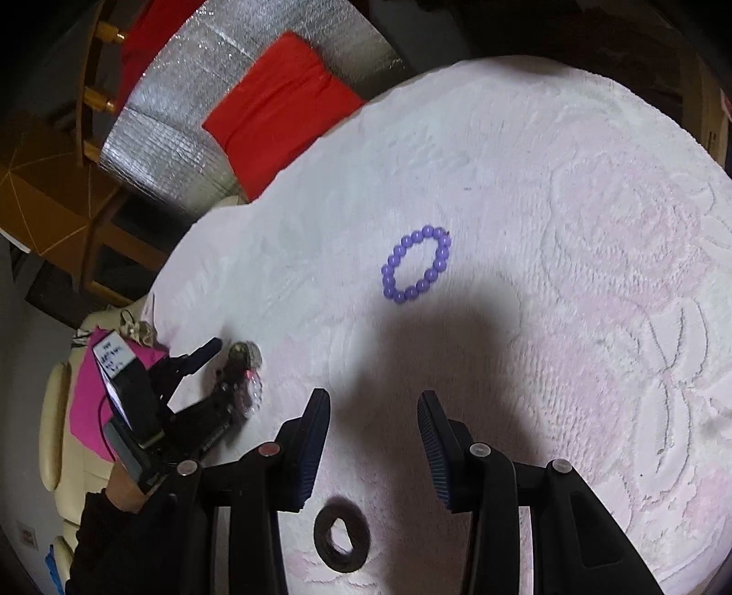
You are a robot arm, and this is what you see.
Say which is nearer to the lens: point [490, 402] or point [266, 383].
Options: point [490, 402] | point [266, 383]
point [490, 402]
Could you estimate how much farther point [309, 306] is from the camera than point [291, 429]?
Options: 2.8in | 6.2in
6.2in
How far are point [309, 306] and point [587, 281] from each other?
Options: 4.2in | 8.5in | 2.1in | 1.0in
8.5in
